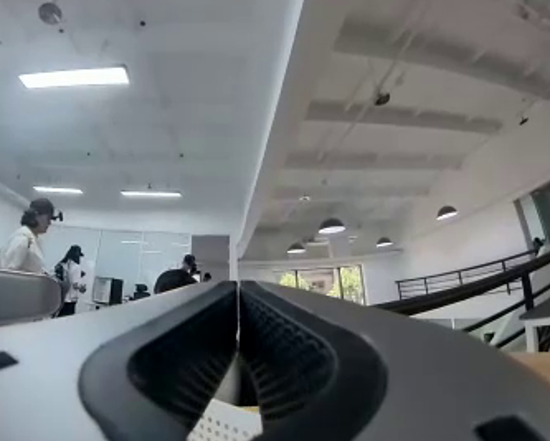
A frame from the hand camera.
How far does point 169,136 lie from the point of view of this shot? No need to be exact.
4.1 m
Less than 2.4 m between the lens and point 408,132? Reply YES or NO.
NO
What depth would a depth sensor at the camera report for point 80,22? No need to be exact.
1.7 m
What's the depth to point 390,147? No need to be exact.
5.3 m
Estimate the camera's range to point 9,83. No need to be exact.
2.1 m
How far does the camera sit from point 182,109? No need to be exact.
3.5 m
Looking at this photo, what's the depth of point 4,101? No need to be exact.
2.4 m
